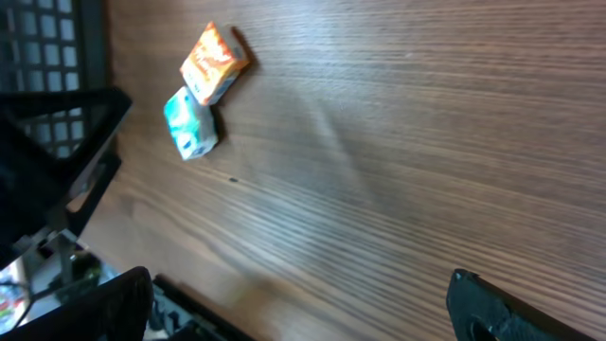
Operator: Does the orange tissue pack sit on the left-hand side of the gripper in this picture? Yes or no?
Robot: Yes.
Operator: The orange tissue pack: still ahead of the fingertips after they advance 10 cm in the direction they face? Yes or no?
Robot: Yes.
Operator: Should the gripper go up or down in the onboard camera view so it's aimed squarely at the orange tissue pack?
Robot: Up.
